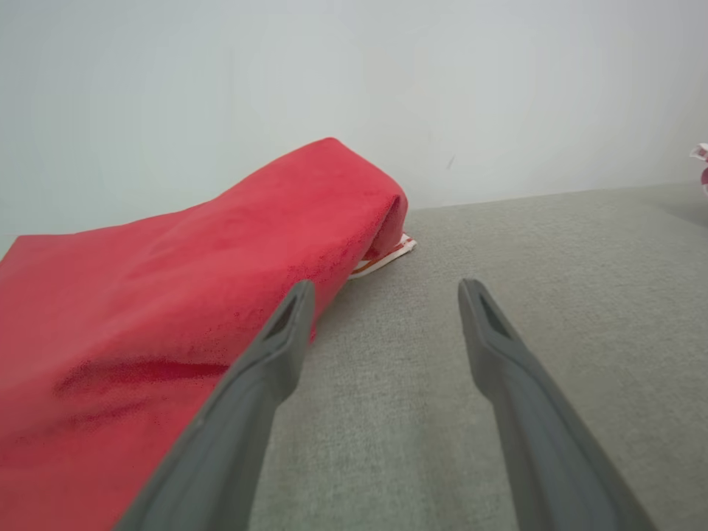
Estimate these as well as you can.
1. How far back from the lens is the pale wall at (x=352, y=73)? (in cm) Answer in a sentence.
The pale wall at (x=352, y=73) appears at a camera distance of 43.9 centimetres.
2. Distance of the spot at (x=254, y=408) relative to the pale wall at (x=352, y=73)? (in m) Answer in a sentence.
The actual distance between the pale wall at (x=352, y=73) and the spot at (x=254, y=408) is close to 0.451 metres.
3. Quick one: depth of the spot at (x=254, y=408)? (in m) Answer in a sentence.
Measured from the camera, the spot at (x=254, y=408) is 0.070 metres away.
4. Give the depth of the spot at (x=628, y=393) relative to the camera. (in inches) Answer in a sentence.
The spot at (x=628, y=393) sits 5.8 inches from the camera.
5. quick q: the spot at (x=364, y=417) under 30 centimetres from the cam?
Yes
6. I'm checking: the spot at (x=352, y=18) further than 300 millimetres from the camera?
Yes
